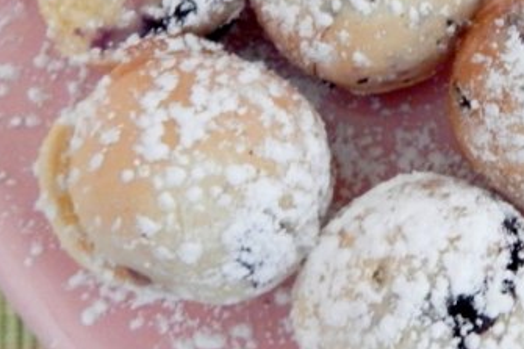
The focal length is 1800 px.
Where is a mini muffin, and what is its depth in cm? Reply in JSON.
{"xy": [186, 174], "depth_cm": 26.9}
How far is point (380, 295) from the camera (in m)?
0.269
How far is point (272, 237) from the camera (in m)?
0.276
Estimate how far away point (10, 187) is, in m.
0.294
